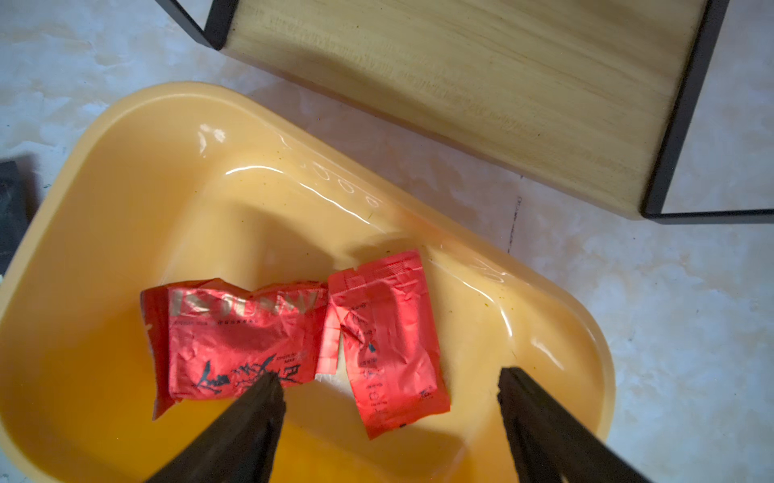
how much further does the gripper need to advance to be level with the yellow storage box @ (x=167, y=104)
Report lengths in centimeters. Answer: 5.8 centimeters
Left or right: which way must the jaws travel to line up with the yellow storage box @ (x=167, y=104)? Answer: Left
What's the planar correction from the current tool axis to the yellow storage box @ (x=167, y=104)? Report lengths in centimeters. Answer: Left by 9.1 centimeters; up by 8.4 centimeters
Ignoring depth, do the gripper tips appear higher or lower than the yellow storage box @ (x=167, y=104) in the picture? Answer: Lower
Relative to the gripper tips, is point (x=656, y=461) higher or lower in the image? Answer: Lower
